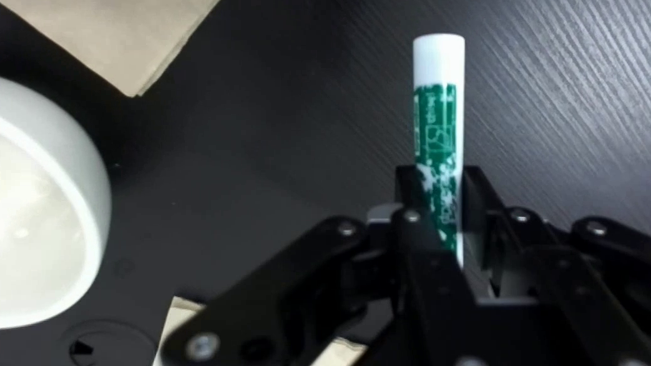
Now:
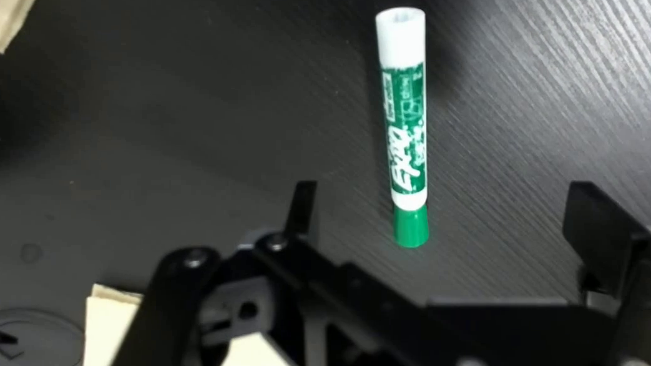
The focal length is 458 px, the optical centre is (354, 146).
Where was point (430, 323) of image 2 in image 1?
on the gripper
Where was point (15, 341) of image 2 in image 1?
[90, 351]
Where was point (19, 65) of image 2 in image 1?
[149, 102]
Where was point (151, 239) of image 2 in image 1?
[233, 255]
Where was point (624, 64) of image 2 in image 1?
[640, 110]
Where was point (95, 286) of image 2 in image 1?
[174, 298]
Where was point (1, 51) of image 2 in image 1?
[141, 94]
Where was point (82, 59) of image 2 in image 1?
[205, 101]
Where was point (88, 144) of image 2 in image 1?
[195, 171]
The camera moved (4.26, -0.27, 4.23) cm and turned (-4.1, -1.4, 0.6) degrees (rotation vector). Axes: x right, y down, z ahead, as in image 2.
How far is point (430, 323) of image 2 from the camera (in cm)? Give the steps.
In image 1: it moves with the camera, so can't triangulate
Depth by eye ≈ 8.0 cm
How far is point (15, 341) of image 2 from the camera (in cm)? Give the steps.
In image 1: (90, 351)
Lens distortion: small
Corrected for the turn = (90, 351) rotated by (4.1, 1.4, -0.6) degrees = (114, 313)
Parallax in x = 114 - 15 = 99 px
Pixels from centre = 114 - 354 = -240 px
Depth = (focal length · move right - pixels from centre · move ahead) / parallax = (458 · 4.26 - (-240) · 4.23) / 99 = (1951.08 - (-1015.2)) / 99 = 2966.28 / 99 = 30.0 cm
